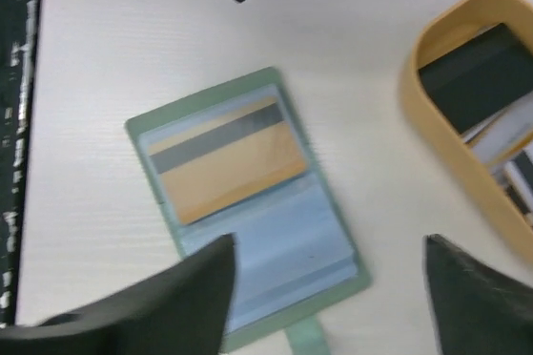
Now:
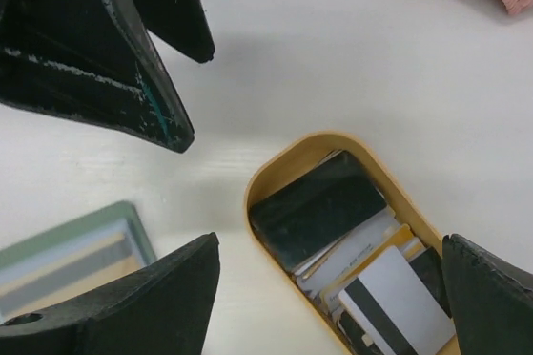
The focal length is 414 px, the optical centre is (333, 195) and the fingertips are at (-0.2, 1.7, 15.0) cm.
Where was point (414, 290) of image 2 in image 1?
out of view
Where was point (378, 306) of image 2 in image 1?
out of view
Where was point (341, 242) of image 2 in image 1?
[500, 117]
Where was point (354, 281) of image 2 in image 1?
[519, 155]
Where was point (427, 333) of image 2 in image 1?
out of view
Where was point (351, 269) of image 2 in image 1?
[511, 146]
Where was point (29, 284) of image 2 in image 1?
[182, 143]
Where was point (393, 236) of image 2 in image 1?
out of view
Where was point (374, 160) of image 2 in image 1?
out of view
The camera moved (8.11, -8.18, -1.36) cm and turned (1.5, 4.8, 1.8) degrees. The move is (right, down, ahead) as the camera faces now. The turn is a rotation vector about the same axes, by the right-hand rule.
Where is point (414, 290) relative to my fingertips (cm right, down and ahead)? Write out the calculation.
Same point in image 1: out of view, so can't triangulate
Estimated depth ≈ 29.7 cm
Right of the camera = (x - centre x) · depth / focal length = (414 - 333) · 29.7 / 414 = 5.8 cm
Down from the camera = (y - centre y) · depth / focal length = (290 - 195) · 29.7 / 414 = 6.8 cm
Offset = (right, down, depth) - fingertips = (5.8, 6.8, 29.7) - (-0.2, 1.7, 15.0) = (6.0, 5.1, 14.7) cm
Is that point where the fingertips would close? no
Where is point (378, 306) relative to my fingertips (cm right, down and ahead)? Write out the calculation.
Same point in image 1: out of view, so can't triangulate
Estimated depth ≈ 28.8 cm
Right of the camera = (x - centre x) · depth / focal length = (378 - 333) · 28.8 / 414 = 3.1 cm
Down from the camera = (y - centre y) · depth / focal length = (306 - 195) · 28.8 / 414 = 7.7 cm
Offset = (right, down, depth) - fingertips = (3.1, 7.7, 28.8) - (-0.2, 1.7, 15.0) = (3.3, 6.0, 13.8) cm
Is that point where the fingertips would close? no
